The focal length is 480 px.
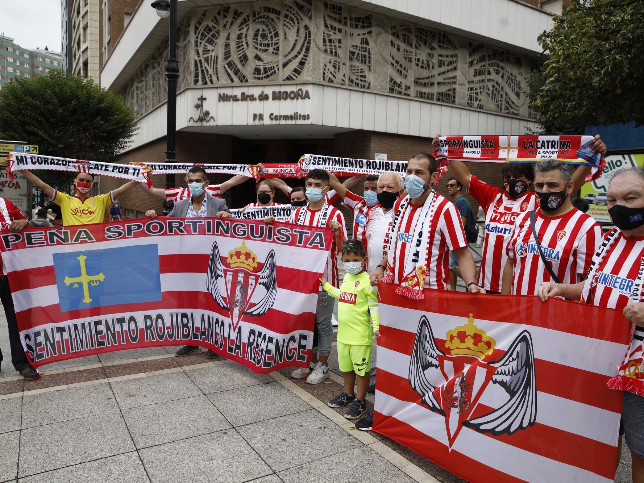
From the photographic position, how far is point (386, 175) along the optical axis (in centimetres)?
450

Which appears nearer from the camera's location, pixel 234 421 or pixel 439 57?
pixel 234 421

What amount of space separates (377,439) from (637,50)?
6363 millimetres

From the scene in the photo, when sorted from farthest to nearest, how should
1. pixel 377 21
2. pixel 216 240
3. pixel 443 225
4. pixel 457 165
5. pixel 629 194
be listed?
pixel 377 21
pixel 216 240
pixel 457 165
pixel 443 225
pixel 629 194

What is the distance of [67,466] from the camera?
320cm

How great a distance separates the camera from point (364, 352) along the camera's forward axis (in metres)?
3.97

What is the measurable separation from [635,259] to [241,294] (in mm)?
3509

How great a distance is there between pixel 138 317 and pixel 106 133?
18999 mm

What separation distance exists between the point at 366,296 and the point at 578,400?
1817 millimetres

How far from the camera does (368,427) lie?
3807 mm

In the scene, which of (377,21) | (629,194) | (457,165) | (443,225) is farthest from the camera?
(377,21)

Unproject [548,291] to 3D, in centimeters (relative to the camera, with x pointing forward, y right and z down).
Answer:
(282, 132, 29)

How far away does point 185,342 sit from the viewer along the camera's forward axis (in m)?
5.37

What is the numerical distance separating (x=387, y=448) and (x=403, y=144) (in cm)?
1763

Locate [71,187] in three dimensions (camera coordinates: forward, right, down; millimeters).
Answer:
(27347, -14221, -3039)

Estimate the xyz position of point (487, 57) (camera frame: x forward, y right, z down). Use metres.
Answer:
(21.94, 7.47, -8.31)

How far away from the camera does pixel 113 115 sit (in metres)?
21.7

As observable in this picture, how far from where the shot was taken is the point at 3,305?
4.86 metres

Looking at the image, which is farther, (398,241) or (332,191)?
(332,191)

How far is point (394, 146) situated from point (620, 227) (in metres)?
17.6

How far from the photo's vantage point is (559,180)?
348cm

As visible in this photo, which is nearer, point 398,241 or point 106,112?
point 398,241

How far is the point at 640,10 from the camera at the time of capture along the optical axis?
6594 mm
